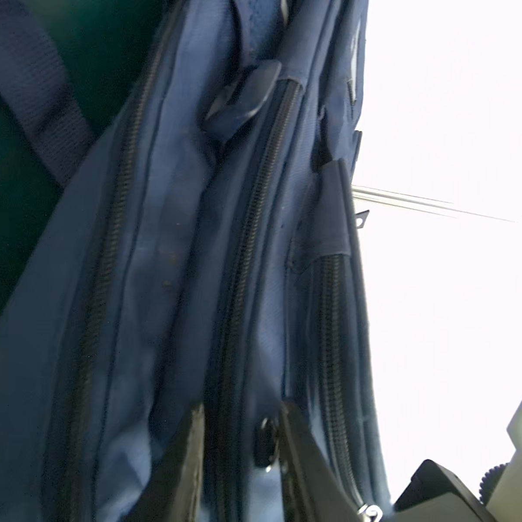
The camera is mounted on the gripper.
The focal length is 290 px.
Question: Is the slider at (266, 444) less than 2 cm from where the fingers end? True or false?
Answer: True

